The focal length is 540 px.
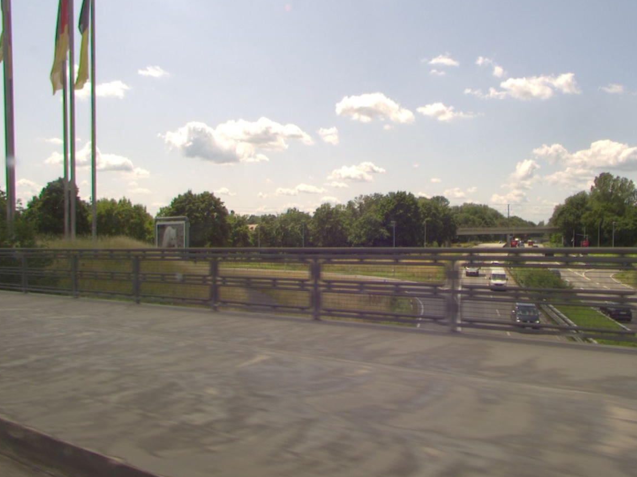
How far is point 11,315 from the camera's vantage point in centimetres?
944

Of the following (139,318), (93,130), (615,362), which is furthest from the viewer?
(93,130)

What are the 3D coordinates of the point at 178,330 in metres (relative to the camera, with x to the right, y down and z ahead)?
(-1.92, 1.23, 7.59)

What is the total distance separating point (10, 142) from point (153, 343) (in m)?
32.3

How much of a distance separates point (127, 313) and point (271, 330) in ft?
10.6

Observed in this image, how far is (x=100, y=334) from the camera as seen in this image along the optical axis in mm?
7530

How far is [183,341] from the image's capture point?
6757mm

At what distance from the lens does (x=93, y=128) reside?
39409 mm

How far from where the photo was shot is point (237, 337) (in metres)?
6.93

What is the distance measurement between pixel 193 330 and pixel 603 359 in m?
29.6

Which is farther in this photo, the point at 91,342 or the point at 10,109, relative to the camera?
the point at 10,109

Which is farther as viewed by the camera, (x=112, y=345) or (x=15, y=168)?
(x=15, y=168)

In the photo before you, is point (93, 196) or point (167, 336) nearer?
point (167, 336)

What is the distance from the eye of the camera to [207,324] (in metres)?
8.02

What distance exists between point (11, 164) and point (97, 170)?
21.5 feet

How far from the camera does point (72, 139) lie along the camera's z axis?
3585 cm

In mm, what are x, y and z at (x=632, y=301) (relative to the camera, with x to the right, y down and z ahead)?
(3314, 632, 5540)

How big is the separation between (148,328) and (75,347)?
1.41 m

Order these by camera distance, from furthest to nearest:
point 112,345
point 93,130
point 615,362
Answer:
1. point 93,130
2. point 615,362
3. point 112,345

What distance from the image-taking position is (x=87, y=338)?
7.18 meters

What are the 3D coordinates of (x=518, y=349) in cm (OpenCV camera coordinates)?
(1336, 714, 3548)

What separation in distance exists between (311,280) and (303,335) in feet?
4.32

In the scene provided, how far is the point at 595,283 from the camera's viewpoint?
5.76 m
